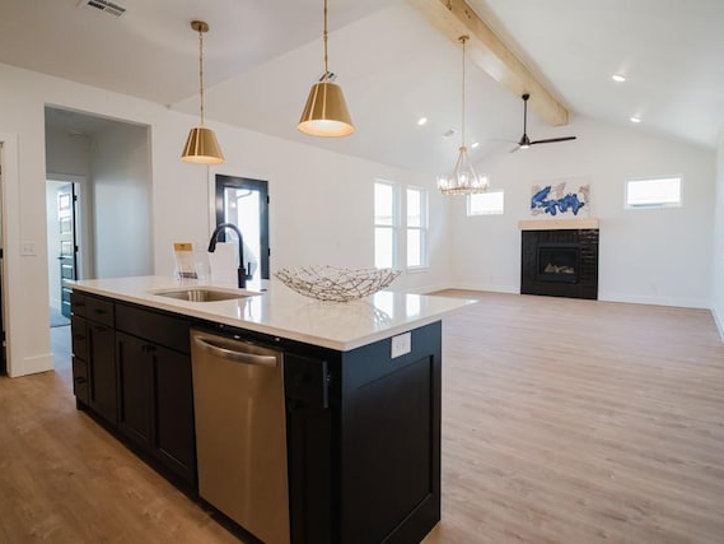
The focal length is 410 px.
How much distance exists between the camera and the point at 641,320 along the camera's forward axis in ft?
19.2

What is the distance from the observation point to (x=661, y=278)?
7.17m

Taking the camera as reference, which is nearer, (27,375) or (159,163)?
(27,375)

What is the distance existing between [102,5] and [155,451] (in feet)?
9.06

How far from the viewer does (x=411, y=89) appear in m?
5.70

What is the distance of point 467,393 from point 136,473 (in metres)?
2.22

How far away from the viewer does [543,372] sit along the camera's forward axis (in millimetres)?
3620

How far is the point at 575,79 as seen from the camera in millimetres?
5512

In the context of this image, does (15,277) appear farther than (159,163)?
No

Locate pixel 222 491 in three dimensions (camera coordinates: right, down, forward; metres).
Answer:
(-0.56, 0.87, 1.64)

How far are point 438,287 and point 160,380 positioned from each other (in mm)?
7774

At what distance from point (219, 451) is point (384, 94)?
5096mm

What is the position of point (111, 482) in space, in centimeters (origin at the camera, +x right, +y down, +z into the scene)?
(-123, 103, 203)

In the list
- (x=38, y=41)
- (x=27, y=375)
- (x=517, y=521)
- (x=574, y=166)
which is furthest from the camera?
(x=574, y=166)

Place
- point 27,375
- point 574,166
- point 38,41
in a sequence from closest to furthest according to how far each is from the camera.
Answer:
1. point 38,41
2. point 27,375
3. point 574,166

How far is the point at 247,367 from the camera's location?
4.73ft

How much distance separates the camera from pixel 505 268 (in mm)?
8896

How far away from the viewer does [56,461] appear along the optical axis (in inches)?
87.0

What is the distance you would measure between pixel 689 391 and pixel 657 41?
117 inches

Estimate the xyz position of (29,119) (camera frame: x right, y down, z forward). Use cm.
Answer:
(-292, -134, 361)

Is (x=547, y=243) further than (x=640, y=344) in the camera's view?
Yes

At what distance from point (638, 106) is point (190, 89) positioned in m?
5.80

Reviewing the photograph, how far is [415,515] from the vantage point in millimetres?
1597
